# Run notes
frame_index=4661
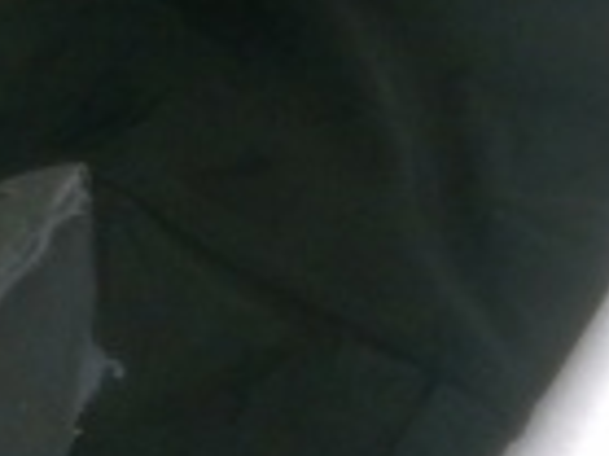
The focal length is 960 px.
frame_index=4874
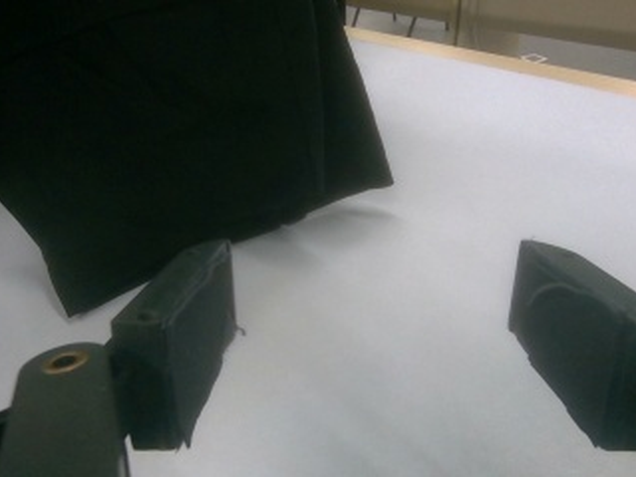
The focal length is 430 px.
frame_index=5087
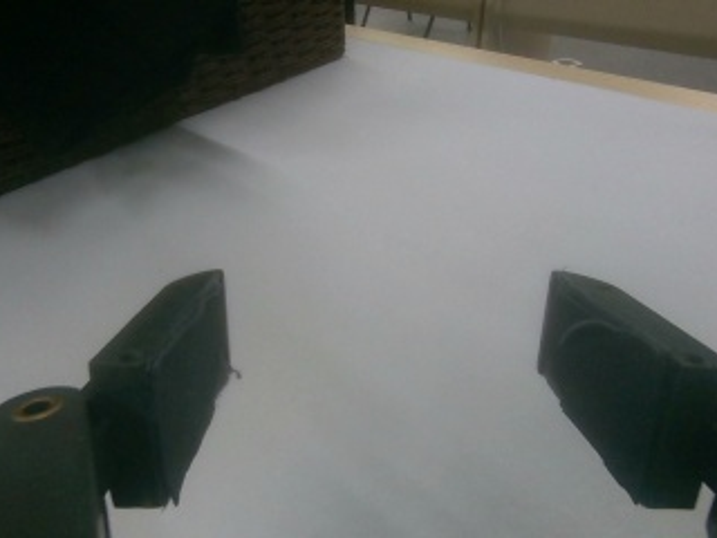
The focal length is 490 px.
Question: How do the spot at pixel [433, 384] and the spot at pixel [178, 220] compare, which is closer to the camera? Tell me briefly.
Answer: The spot at pixel [433, 384], it seems.

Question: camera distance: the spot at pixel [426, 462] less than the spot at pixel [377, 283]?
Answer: Yes.

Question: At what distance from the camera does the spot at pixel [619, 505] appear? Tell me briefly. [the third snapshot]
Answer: The spot at pixel [619, 505] sits about 15.6 cm away.

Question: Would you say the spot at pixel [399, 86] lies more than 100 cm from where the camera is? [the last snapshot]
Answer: No.

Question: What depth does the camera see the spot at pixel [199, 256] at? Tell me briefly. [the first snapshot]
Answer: Estimated at 22.4 cm.

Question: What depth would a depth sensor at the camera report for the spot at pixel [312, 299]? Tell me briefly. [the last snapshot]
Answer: I'd estimate 25.0 cm.

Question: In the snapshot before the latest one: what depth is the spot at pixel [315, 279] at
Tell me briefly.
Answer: Estimated at 24.5 cm.

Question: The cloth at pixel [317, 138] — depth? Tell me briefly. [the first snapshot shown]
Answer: About 24.4 cm from the camera.

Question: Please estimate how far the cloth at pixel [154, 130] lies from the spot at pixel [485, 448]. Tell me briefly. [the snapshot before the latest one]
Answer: Around 21.9 cm.

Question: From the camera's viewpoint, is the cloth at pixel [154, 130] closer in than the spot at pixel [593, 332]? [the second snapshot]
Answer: No.

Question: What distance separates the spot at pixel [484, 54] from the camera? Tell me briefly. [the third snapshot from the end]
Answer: It's roughly 24.6 cm from the lens.

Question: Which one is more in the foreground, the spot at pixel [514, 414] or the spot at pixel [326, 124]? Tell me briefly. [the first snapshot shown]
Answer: The spot at pixel [514, 414], by the look of it.

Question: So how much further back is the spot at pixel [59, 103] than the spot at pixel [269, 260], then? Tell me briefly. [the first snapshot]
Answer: by 4.8 cm

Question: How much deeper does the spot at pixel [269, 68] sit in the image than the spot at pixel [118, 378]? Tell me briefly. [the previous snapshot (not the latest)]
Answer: By about 15.2 cm.

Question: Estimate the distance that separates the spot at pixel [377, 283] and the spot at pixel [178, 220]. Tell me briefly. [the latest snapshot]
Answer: It's about 15.4 cm.

